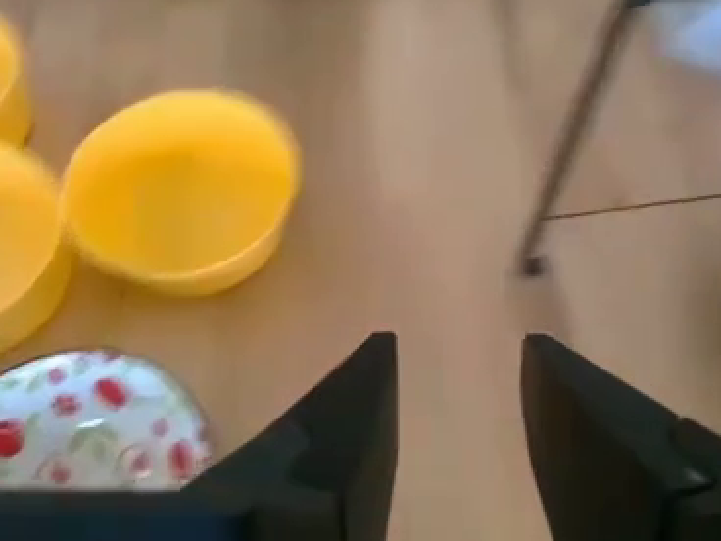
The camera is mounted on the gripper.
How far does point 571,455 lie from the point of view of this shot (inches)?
Its depth is about 3.2 in.
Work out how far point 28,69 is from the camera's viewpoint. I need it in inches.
It's 17.2 in away.
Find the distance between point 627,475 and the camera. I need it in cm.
The depth is 6.7 cm.
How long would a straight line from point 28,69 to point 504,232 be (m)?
Straight line: 0.330 m.
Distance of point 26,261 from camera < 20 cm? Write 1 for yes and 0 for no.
0
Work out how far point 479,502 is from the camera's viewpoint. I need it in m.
Maybe 0.291 m.
